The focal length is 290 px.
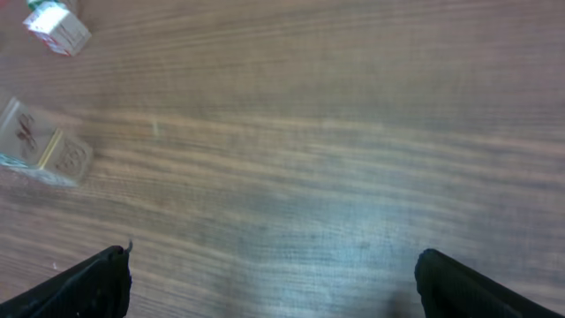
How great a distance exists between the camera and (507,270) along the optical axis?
0.429 feet

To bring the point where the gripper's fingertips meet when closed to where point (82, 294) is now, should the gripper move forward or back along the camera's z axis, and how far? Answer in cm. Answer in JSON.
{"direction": "back", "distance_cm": 2.2}

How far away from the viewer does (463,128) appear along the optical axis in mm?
166

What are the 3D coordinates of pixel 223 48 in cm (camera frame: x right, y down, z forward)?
(-4.7, -9.1, 23.8)

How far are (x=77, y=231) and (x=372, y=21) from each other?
0.840ft

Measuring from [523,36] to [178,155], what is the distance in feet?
0.794

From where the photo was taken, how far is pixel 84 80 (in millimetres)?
255

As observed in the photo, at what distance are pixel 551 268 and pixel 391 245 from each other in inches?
2.67

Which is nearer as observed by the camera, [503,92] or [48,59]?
[503,92]

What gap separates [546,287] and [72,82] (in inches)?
13.95

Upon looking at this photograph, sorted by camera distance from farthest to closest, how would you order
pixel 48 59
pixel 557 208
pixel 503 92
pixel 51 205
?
pixel 48 59 → pixel 51 205 → pixel 503 92 → pixel 557 208

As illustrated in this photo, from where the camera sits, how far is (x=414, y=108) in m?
0.178

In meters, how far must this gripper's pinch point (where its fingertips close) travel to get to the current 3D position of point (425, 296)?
0.047

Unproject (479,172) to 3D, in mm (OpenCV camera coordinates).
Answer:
(108, 8, 153)

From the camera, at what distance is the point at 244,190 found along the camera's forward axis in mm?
175

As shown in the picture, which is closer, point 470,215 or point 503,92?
point 470,215

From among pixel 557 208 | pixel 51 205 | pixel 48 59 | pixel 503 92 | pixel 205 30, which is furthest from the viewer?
pixel 48 59

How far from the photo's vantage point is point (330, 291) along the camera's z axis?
0.464ft

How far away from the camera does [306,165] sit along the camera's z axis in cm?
17.5

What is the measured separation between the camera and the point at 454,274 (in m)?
0.075

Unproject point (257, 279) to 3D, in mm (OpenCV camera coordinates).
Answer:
(-12, 64, 150)

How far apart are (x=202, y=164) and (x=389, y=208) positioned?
0.388 ft

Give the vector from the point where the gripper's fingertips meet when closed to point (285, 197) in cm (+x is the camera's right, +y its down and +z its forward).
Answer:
(0.4, -1.2, 7.3)

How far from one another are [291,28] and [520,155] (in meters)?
0.177

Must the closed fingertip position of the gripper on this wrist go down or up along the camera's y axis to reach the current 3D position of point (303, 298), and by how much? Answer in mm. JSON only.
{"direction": "down", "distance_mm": 35}

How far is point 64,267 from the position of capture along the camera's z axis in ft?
0.576

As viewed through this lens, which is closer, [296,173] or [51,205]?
[296,173]
